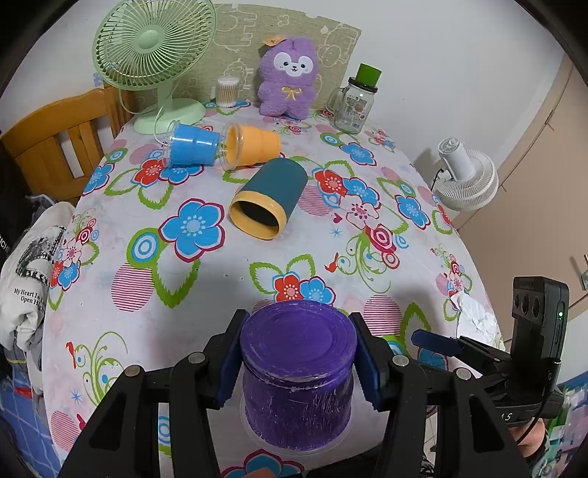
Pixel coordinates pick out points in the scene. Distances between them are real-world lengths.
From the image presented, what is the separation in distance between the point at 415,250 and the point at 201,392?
34.7cm

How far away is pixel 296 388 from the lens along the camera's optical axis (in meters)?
0.077

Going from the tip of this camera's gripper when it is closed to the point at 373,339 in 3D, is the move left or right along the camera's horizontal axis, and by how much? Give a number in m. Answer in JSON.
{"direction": "right", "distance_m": 0.035}

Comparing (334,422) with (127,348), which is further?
(127,348)

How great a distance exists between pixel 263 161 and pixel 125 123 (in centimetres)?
43.9

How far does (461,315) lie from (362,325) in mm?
287

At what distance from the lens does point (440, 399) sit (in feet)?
0.201

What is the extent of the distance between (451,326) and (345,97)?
507 mm

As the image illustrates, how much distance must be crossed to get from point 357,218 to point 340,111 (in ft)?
1.023

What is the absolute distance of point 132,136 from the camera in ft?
1.089

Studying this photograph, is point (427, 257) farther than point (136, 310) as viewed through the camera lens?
Yes

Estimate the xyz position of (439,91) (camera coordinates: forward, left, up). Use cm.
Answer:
(50.7, -50.1, 57.5)

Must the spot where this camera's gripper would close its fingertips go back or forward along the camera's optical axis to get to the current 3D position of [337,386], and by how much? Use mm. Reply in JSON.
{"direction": "back", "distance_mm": 47}

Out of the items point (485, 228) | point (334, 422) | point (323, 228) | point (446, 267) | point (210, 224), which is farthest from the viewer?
point (485, 228)

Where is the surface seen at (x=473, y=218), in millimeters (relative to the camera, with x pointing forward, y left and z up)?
(1001, -1032, 220)

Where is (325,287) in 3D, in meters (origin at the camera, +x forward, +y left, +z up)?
(0.254, -0.033, -0.035)

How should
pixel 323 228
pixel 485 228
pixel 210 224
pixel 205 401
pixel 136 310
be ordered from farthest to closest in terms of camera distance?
pixel 485 228, pixel 323 228, pixel 210 224, pixel 136 310, pixel 205 401

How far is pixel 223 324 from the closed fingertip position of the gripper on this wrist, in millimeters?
109

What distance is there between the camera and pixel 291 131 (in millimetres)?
435

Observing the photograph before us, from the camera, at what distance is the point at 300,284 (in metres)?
0.250

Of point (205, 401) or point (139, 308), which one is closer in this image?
point (205, 401)

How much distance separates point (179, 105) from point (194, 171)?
0.836ft

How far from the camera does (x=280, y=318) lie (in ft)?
0.348

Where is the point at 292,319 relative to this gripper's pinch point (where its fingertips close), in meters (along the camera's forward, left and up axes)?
(-0.025, 0.002, 0.005)

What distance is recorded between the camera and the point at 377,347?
0.085 meters

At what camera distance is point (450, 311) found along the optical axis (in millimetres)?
278

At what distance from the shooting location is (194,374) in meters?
0.067
